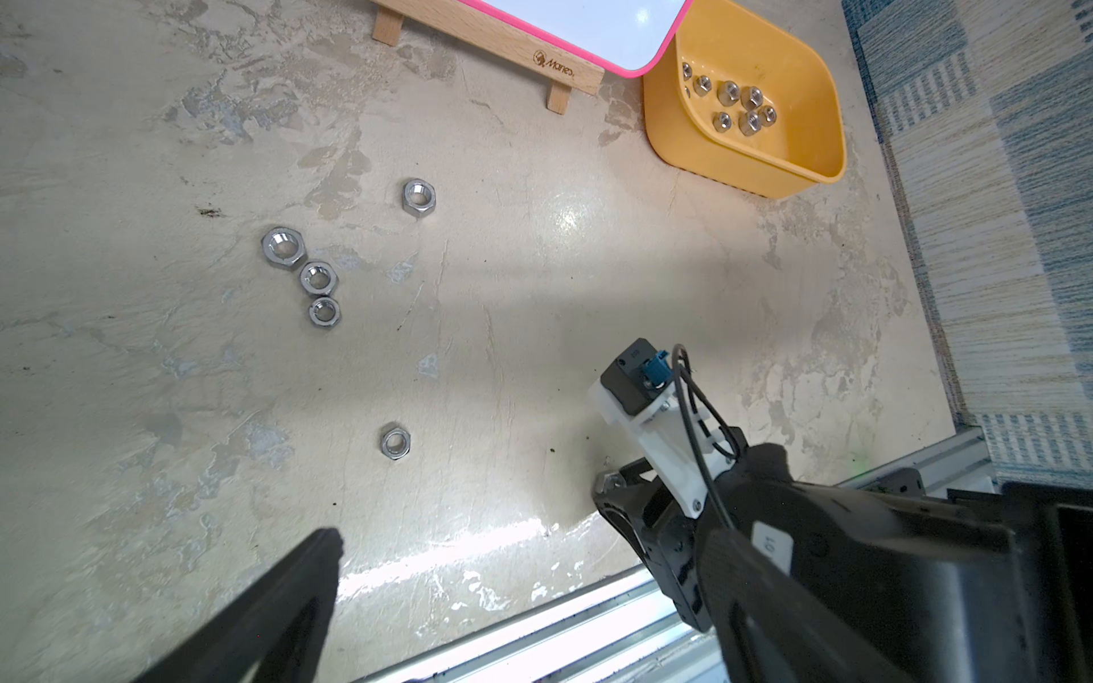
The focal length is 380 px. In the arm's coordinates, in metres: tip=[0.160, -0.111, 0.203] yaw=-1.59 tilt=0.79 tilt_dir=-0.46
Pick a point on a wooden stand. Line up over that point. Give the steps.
Wooden stand: pixel (495, 36)
Spot straight below the gripper: (421, 469)
Gap right in the image ≈ 0.028 m
Gap up in the image ≈ 0.293 m
Image right, in the arm's axes = (cos(yaw), sin(yaw)) = (cos(-1.59), sin(-1.59)) = (-0.019, -1.000)
Image up, in the arm's axes = (-sin(yaw), cos(yaw)) = (1.000, -0.019)
Move = gap right * image right + gap up * image up = 0.028 * (-0.019, -1.000) + 0.293 * (1.000, -0.019) = (0.292, -0.034) m
Target = tip + move = (0.160, -0.111) + (0.292, -0.034) = (0.452, -0.145) m
Distance to move = sqrt(0.292^2 + (-0.034)^2) = 0.294 m
Lined up already (within 0.02 m)? 0.294 >= 0.02, so no
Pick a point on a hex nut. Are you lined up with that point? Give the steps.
Hex nut: pixel (316, 274)
Spot straight below the gripper: (421, 469)
Gap right in the image ≈ -0.076 m
Gap up in the image ≈ 0.122 m
Image right, in the arm's axes = (cos(yaw), sin(yaw)) = (cos(-1.59), sin(-1.59)) = (-0.019, -1.000)
Image up, in the arm's axes = (-sin(yaw), cos(yaw)) = (1.000, -0.019)
Move = gap right * image right + gap up * image up = -0.076 * (-0.019, -1.000) + 0.122 * (1.000, -0.019) = (0.123, 0.074) m
Target = tip + move = (0.160, -0.111) + (0.123, 0.074) = (0.283, -0.037) m
Distance to move = sqrt(0.123^2 + 0.074^2) = 0.144 m
Lined up (within 0.02 m)? 0.144 >= 0.02, so no
